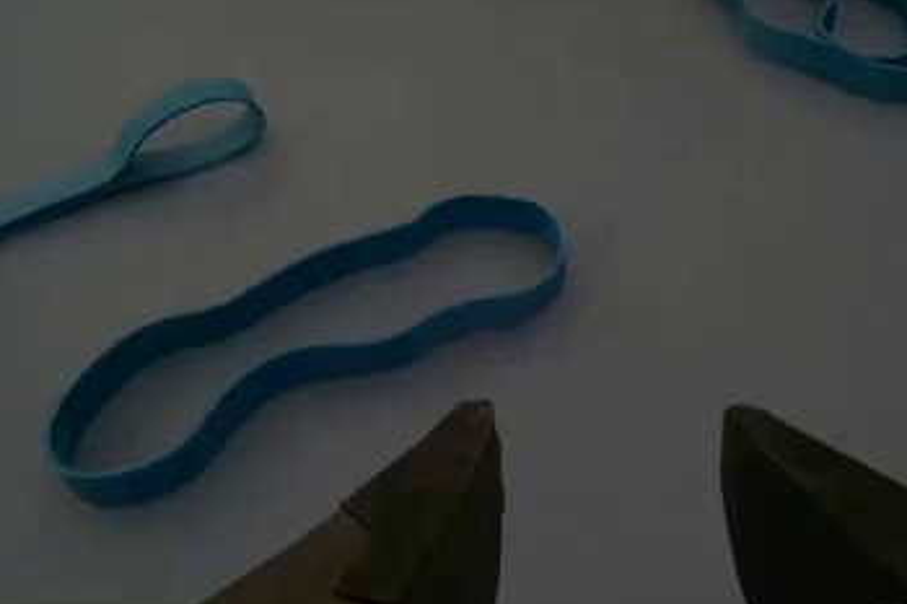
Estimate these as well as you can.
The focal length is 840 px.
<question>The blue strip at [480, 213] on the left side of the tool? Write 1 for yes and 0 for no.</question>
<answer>1</answer>
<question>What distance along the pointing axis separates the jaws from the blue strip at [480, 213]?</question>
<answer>17.3 centimeters along the approach axis.</answer>
